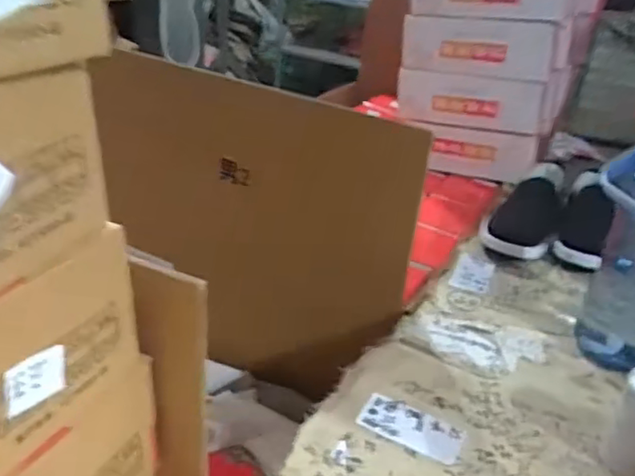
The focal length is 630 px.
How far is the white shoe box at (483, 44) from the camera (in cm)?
135.1
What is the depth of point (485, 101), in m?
1.32
